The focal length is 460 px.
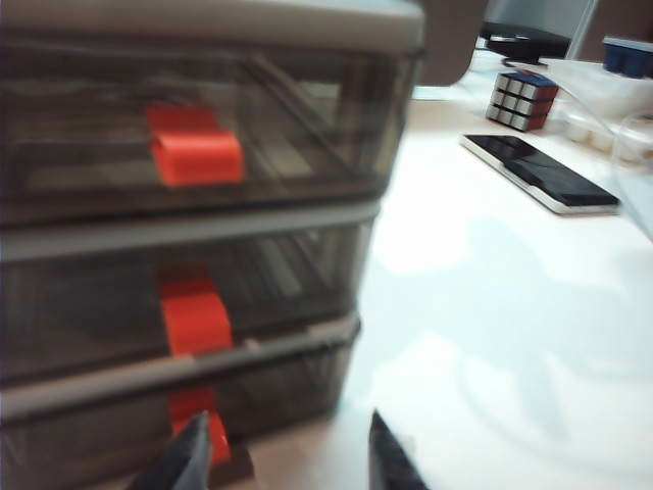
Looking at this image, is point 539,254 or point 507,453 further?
point 539,254

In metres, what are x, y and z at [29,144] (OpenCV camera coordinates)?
(-0.060, -0.020, 0.091)

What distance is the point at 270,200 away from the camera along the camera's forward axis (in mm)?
121

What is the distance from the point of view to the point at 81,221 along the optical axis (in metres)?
0.103

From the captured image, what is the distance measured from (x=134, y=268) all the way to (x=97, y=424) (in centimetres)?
5.3

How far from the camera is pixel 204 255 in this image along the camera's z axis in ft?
0.420

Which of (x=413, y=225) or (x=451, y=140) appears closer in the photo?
(x=413, y=225)

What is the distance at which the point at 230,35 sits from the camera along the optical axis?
0.093m

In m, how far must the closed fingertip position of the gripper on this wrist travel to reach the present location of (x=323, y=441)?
0.100

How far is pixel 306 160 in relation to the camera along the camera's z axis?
0.120 m

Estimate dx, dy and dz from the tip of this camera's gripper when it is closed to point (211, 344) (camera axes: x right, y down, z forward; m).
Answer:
(-0.024, -0.012, 0.028)

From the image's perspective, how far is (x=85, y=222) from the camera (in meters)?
0.104

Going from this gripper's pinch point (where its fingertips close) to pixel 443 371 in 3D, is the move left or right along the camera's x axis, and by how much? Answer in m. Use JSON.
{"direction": "right", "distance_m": 0.062}

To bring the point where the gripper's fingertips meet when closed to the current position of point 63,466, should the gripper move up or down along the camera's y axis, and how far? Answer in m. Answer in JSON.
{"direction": "down", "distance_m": 0.029}

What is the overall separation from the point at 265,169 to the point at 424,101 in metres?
0.584

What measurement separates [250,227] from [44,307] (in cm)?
5.4

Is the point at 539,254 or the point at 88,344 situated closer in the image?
the point at 88,344

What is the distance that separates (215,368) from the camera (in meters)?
0.145

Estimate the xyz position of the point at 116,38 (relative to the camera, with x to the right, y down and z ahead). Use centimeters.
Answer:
(-4.1, -3.9, 8.7)

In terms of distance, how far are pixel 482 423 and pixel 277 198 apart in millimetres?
147

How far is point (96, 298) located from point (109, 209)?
0.029 meters

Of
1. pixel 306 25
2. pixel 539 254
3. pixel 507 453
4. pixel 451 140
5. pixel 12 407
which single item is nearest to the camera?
pixel 306 25

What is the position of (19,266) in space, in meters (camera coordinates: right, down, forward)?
(-0.071, 0.005, 0.105)

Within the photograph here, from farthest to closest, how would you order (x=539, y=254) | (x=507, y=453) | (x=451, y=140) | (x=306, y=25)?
1. (x=451, y=140)
2. (x=539, y=254)
3. (x=507, y=453)
4. (x=306, y=25)

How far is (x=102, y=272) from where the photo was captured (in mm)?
117

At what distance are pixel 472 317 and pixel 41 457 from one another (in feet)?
0.690

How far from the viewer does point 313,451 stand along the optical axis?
18.2cm
